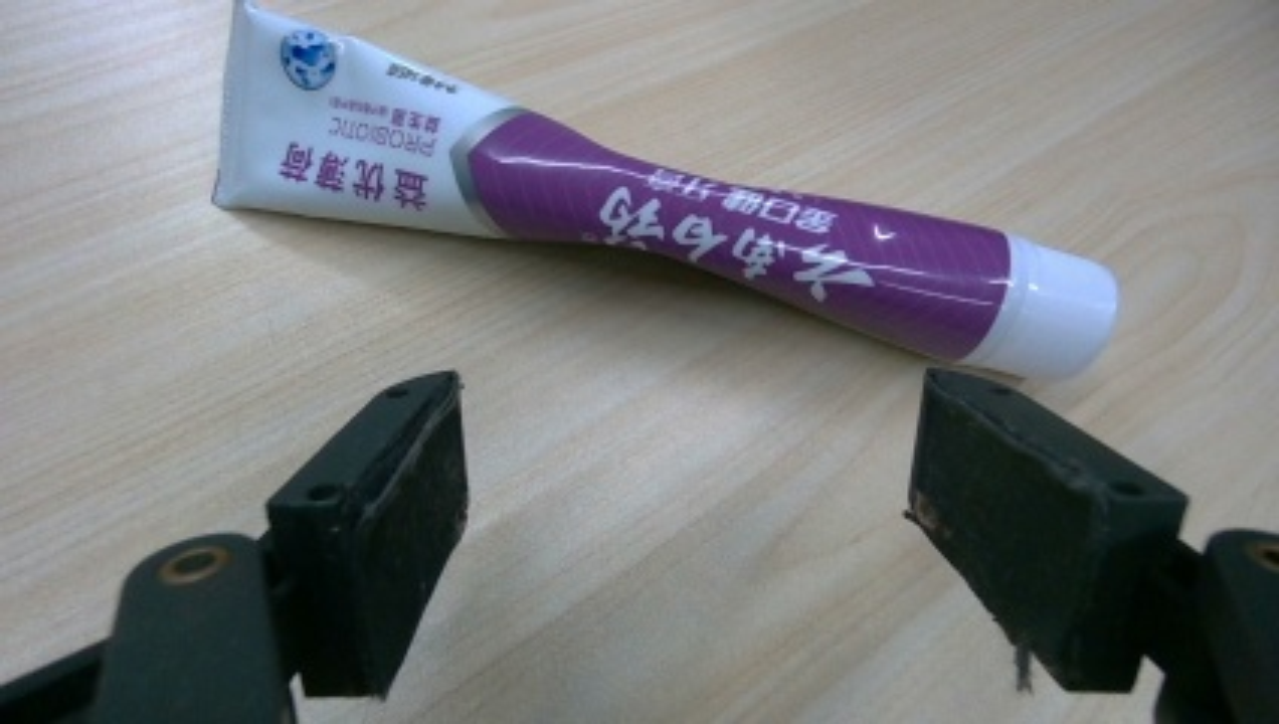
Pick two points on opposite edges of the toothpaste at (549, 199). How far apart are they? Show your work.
Physical size: about 19.4 cm
Edges: (225, 100), (1084, 364)
Size in the image = sqrt((1084 - 225)^2 + (364 - 100)^2) = 899 px
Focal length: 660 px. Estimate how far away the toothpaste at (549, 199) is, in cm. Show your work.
Distance = focal length * physical size / size in the image = 660 * 19.4 / 899 = 14.2 cm
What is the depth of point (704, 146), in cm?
18.1
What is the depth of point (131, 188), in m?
0.154
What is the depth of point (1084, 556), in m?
0.064
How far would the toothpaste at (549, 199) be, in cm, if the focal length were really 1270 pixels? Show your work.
Distance = focal length * physical size / size in the image = 1270 * 19.4 / 899 = 27.4 cm
